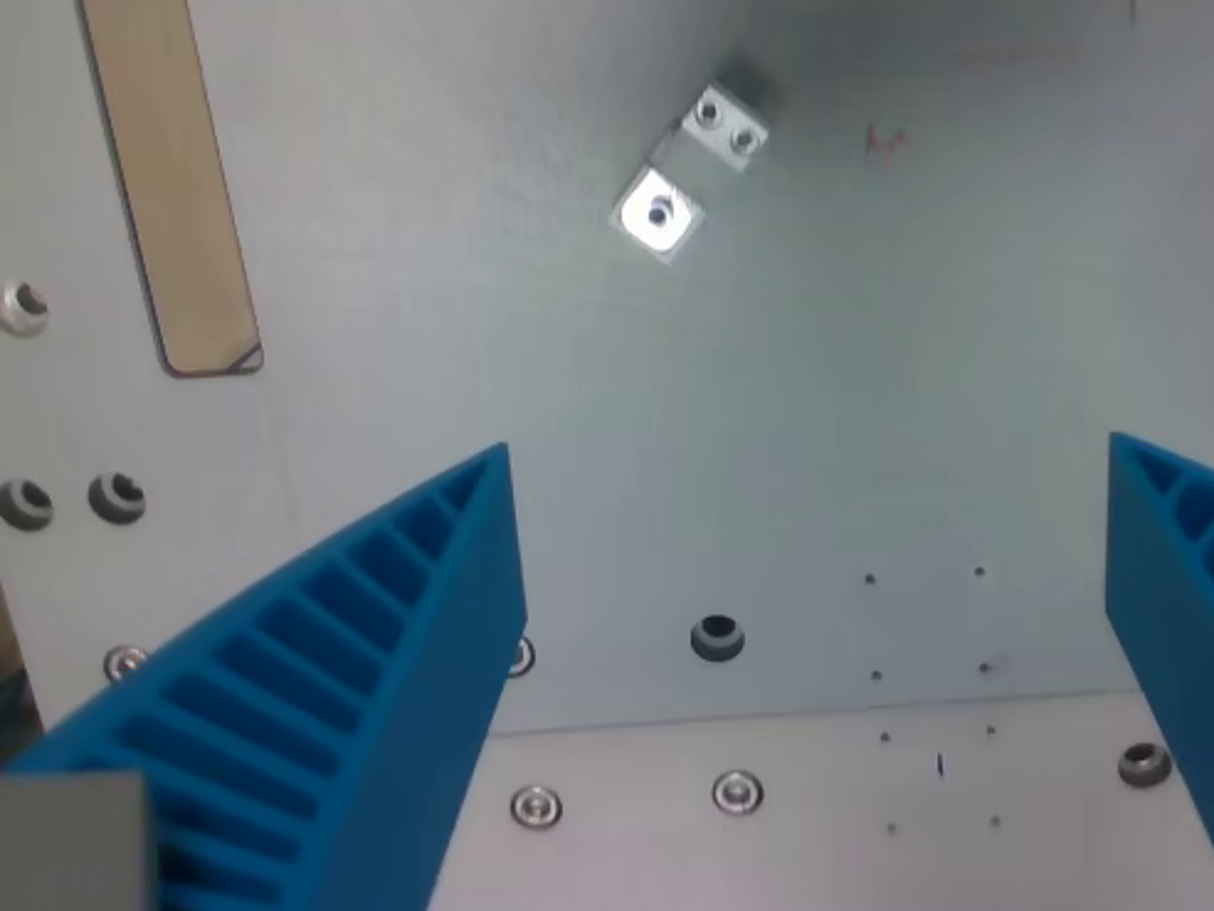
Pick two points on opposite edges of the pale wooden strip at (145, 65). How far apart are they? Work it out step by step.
Physical size ≈ 3.2 cm
Endpoints: (94, 76), (197, 54)
Size in the image = √((197 - 94)² + (76 - 54)²) = 105 px
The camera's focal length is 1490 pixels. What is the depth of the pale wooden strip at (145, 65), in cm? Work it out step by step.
Depth = focal length · physical size / size in the image = 1490 · 3.2 / 105 = 45.4 cm
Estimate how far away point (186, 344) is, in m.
0.470
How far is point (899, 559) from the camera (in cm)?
49.8
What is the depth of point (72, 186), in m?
0.450
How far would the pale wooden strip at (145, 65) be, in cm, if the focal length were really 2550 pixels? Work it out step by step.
Depth = focal length · physical size / size in the image = 2550 · 3.2 / 105 = 77.7 cm
